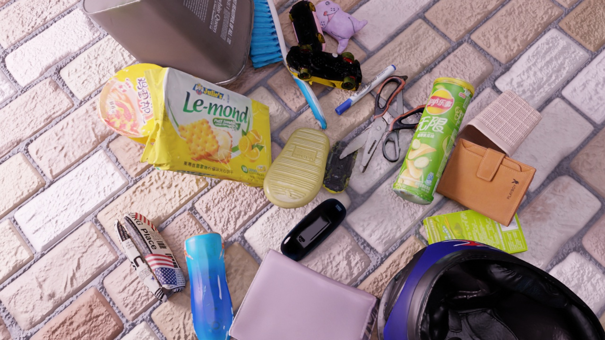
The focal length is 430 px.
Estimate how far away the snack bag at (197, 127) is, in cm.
71.3
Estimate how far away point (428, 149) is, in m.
0.715
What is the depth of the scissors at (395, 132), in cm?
81.4
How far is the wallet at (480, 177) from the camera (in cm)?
72.2
